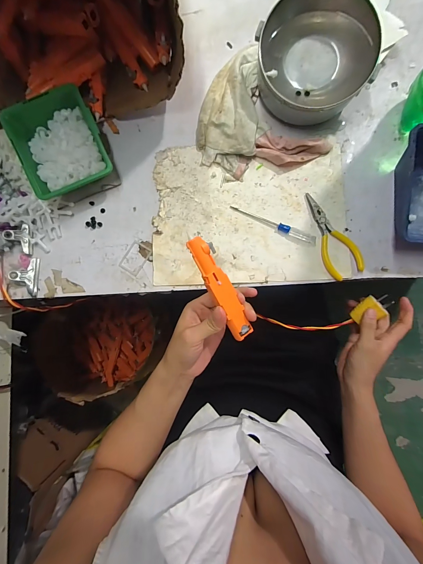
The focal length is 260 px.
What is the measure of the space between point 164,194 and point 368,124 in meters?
0.31

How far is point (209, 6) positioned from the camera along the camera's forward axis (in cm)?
40.9

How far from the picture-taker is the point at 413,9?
381 mm

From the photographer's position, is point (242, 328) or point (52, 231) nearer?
point (242, 328)

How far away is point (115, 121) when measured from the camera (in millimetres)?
403

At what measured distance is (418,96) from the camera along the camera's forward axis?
0.34 meters

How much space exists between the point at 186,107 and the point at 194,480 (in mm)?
478

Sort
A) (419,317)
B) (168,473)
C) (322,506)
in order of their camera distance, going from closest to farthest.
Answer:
(322,506)
(168,473)
(419,317)

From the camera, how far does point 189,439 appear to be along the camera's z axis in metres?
0.29

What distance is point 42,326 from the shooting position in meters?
0.73

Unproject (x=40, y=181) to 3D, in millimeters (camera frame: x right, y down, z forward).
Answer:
(-235, -138, 361)

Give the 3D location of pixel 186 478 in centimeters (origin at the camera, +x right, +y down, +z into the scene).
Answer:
(-2.4, 18.8, 25.2)

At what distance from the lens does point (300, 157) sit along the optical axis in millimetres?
376

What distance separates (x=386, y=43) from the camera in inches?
14.44

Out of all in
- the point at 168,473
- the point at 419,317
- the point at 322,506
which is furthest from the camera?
the point at 419,317

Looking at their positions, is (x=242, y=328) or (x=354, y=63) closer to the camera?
(x=242, y=328)

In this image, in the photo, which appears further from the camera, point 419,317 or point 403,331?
point 419,317

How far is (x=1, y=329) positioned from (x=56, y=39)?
43.1 cm

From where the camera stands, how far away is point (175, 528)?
198mm

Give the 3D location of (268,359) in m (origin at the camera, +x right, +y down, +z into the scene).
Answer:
(0.101, 0.138, 0.469)

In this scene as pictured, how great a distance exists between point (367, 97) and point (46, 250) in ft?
1.71

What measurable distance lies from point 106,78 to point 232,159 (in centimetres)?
22.7

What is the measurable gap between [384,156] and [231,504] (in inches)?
18.10
